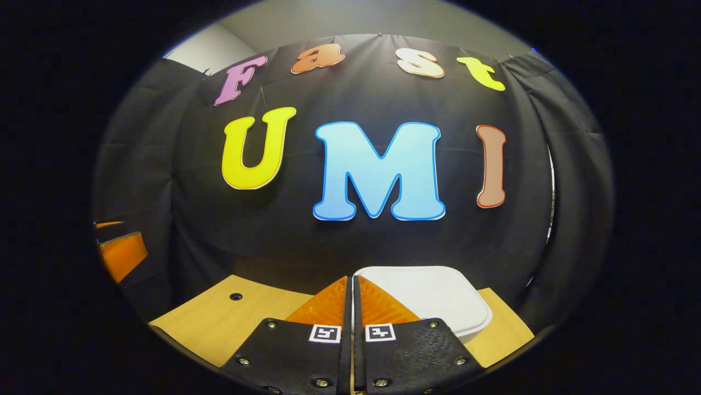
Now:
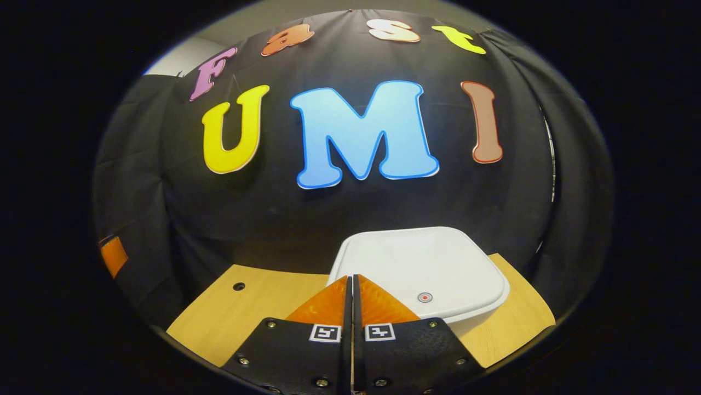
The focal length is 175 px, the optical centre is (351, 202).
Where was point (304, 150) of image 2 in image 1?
[323, 182]
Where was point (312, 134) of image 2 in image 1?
[333, 168]
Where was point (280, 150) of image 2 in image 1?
[300, 177]
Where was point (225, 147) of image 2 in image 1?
[245, 163]
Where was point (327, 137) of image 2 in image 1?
[347, 173]
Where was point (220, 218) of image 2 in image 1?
[228, 230]
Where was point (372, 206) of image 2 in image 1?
[379, 241]
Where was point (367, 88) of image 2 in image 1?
[389, 127]
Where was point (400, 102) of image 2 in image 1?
[418, 146]
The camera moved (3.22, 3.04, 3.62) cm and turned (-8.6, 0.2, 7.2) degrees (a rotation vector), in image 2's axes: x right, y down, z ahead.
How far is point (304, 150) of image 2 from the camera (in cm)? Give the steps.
In image 1: (323, 182)
Lens distortion: too large to triangulate
Depth by eye ~ 43.7 cm
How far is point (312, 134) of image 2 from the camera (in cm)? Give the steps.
In image 1: (333, 168)
Lens distortion: too large to triangulate
Depth by eye ~ 42.3 cm
